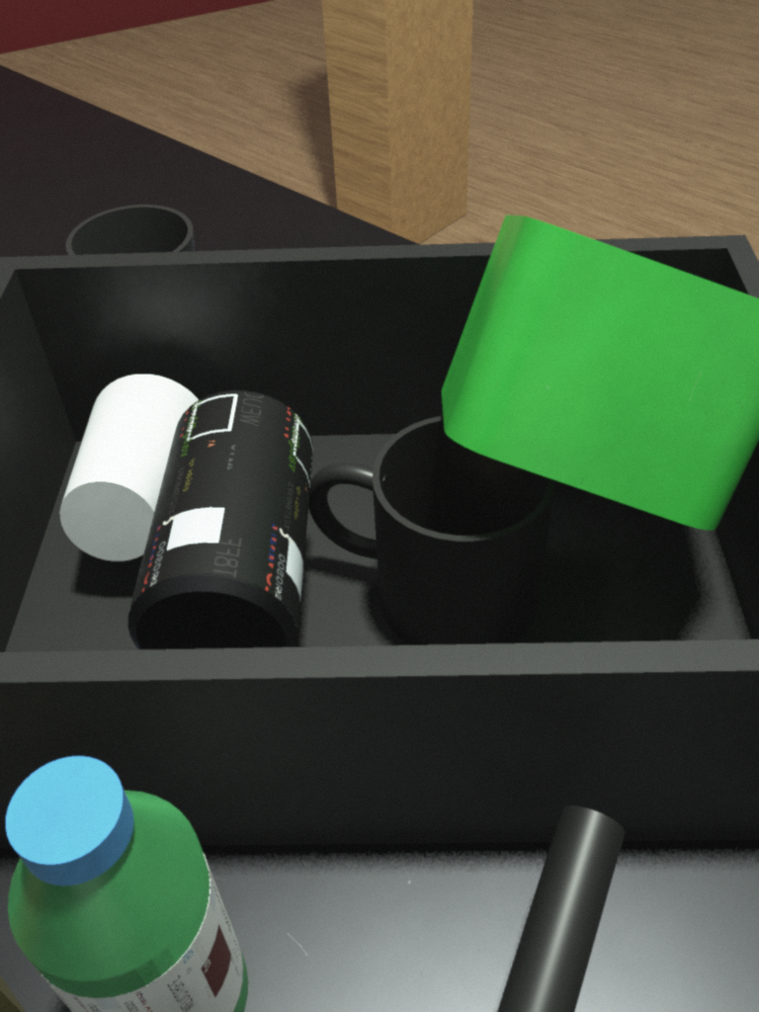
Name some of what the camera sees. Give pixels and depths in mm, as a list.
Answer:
- bottle (118, 897): 256 mm
- bin (608, 374): 347 mm

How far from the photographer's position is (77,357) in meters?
0.522

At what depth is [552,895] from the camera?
0.305 metres

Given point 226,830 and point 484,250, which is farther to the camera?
point 484,250

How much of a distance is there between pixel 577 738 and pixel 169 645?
0.521 feet

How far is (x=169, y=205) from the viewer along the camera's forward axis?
0.768m

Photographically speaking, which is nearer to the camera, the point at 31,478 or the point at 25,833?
the point at 25,833

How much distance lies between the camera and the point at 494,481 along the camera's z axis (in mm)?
463

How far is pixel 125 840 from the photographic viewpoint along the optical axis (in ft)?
0.829

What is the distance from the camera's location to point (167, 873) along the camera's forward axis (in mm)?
268

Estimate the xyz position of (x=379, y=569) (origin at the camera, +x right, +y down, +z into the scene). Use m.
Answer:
(0.000, 0.030, 0.445)

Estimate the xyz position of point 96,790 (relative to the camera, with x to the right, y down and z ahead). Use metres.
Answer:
(-0.075, 0.075, 0.252)

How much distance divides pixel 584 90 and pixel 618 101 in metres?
0.113

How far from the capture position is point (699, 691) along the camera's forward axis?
309 millimetres

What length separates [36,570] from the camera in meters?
0.497

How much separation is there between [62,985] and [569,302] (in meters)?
0.269

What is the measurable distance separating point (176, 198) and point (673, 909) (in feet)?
2.097
